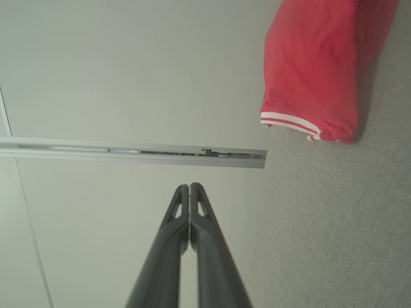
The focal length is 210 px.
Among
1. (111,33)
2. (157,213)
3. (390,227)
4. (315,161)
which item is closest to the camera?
(390,227)

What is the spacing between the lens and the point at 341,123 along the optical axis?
20.5cm

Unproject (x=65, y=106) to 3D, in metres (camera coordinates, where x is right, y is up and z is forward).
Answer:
(-0.493, 0.167, 0.704)

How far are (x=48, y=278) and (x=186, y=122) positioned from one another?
94.3 centimetres

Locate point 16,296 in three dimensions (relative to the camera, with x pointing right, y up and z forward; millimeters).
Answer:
(-902, -688, 899)

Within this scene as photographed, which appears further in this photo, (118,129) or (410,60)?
(118,129)

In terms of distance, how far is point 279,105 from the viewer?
272mm

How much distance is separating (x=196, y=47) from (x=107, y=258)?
3.001ft

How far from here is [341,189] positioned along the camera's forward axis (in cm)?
20.8

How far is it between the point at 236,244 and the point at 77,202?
0.67 meters

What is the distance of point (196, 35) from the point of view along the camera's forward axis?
665 mm

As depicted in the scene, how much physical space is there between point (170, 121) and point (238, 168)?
1.017 ft

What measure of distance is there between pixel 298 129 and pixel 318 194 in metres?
0.08

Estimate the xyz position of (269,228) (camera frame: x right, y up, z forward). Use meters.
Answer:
(0.116, -0.136, 0.395)

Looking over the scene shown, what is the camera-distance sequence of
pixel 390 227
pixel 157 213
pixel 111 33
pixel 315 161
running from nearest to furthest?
pixel 390 227 < pixel 315 161 < pixel 111 33 < pixel 157 213

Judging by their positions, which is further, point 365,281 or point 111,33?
point 111,33

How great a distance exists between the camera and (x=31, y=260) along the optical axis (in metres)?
0.85

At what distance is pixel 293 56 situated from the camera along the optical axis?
0.24m

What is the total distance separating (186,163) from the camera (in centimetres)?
79.1

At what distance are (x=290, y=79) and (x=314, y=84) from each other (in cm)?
3.1

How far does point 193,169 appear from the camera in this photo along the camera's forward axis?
80.5 cm

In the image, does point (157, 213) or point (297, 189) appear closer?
point (297, 189)

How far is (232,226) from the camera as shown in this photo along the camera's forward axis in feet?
2.85
